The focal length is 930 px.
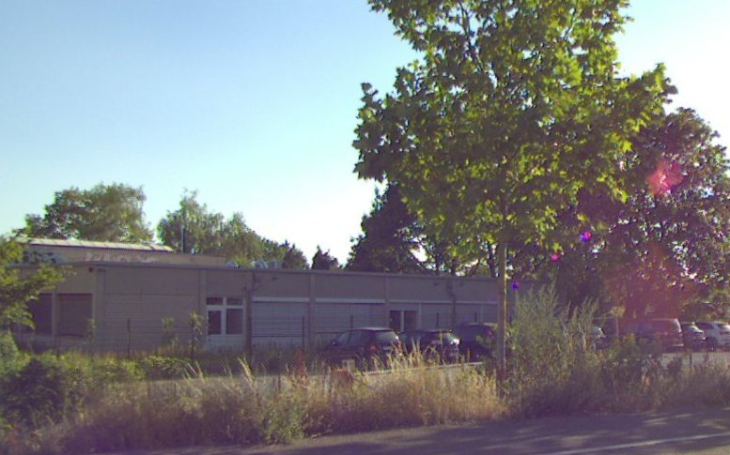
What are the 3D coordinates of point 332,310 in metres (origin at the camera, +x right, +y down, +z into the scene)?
(-1.59, 4.10, 47.36)

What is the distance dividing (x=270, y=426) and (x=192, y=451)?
3.29 feet

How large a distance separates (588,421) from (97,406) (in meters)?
5.65

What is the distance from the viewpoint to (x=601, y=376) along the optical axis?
13808 millimetres

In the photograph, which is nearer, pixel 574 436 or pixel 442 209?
pixel 574 436

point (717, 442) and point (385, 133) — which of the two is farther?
point (385, 133)

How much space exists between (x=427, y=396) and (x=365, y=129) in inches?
136

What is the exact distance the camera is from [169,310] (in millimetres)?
42081

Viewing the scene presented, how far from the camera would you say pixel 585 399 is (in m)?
12.5

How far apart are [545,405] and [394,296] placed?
37.9 m

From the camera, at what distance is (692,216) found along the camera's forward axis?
178ft

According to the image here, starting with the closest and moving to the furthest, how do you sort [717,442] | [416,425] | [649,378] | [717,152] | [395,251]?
[717,442], [416,425], [649,378], [717,152], [395,251]

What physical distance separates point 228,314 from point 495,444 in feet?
123

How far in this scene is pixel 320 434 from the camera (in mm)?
9614

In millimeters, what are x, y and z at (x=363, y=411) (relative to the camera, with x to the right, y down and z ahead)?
(-13, 1988, 10366)

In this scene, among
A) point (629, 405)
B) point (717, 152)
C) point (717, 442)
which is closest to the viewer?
point (717, 442)

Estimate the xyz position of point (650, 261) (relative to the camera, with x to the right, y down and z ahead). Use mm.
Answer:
(16967, 1935, 54409)

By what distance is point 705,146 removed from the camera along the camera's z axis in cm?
5850

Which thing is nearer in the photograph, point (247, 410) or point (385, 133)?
point (247, 410)

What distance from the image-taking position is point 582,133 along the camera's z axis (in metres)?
11.9

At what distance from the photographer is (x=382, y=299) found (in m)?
49.3

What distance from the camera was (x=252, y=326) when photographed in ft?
146

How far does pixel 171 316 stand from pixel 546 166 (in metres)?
29.2
